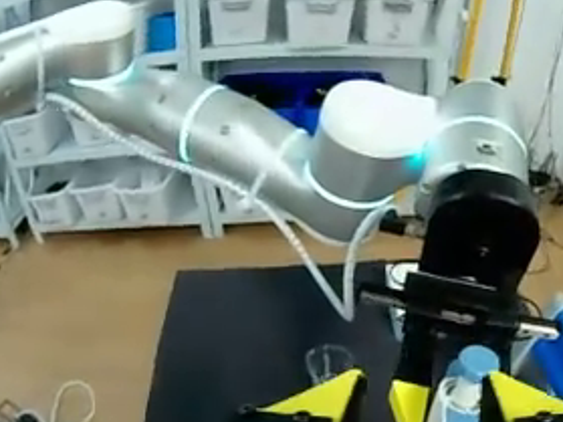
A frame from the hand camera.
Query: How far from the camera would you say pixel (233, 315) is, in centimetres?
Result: 77.4 cm
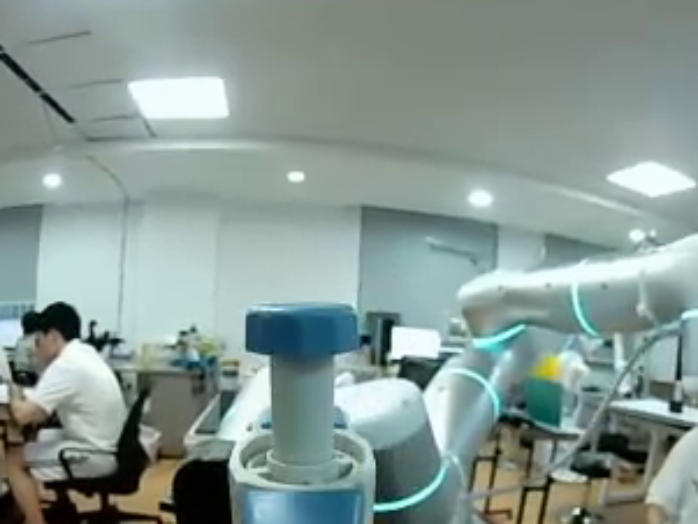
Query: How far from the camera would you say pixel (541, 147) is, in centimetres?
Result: 370.9 cm
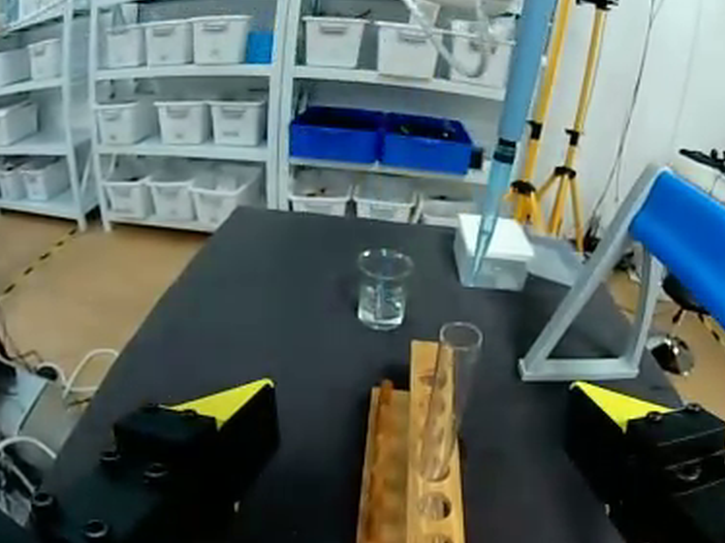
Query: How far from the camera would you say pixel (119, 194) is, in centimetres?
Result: 203.5 cm
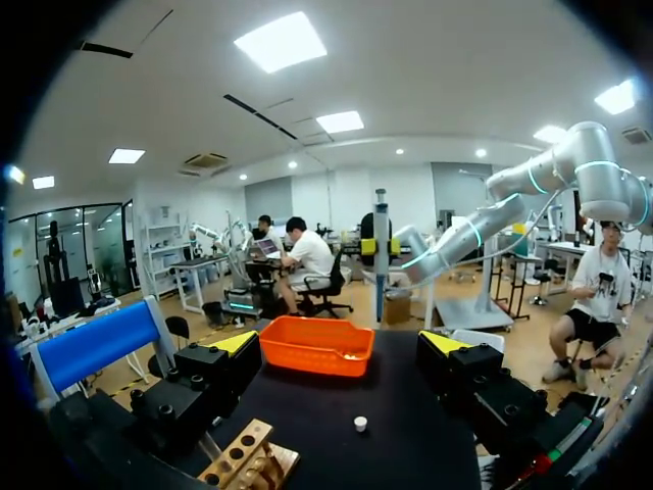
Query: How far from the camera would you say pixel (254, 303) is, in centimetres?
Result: 251.5 cm
